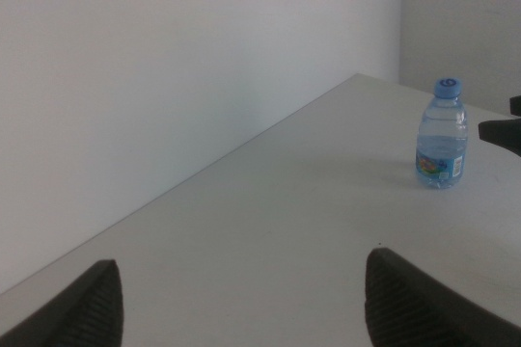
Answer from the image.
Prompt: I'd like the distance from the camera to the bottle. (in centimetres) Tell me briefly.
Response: 58.9 centimeters.

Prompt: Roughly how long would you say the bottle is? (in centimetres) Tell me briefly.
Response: Probably 15.7 centimeters.

